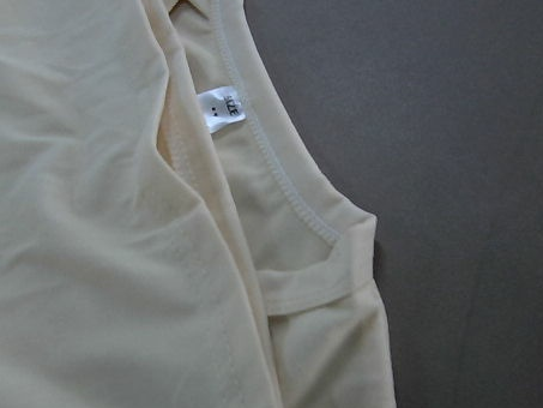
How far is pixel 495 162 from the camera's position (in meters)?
0.188

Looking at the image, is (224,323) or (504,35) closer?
(224,323)

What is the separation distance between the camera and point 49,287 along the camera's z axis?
0.682 feet

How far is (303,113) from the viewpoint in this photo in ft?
0.722

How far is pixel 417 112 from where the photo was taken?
0.205 metres

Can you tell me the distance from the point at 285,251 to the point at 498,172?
0.249ft

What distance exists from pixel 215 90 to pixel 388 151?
8.1 cm

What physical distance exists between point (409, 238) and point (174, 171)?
0.310ft

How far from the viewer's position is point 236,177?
8.41 inches

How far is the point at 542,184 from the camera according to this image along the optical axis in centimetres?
18.0

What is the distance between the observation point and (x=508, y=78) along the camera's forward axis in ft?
0.659

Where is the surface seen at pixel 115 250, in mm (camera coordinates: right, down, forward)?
(-59, 18, 210)

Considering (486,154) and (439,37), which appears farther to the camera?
(439,37)

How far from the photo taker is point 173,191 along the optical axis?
213 mm

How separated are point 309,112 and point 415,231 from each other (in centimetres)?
6.6

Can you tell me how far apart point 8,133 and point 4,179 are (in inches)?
1.02

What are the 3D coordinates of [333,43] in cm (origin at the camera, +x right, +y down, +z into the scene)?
(2.6, -6.6, 23.2)

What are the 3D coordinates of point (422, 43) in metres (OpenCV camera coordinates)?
(0.059, -0.062, 0.219)

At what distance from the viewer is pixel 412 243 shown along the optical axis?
18.3 centimetres

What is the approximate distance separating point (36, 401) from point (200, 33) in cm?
16.9

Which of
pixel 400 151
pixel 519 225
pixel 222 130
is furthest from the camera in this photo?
pixel 222 130

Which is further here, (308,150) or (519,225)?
(308,150)

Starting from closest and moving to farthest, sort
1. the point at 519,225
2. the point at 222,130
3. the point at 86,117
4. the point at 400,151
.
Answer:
1. the point at 519,225
2. the point at 400,151
3. the point at 222,130
4. the point at 86,117
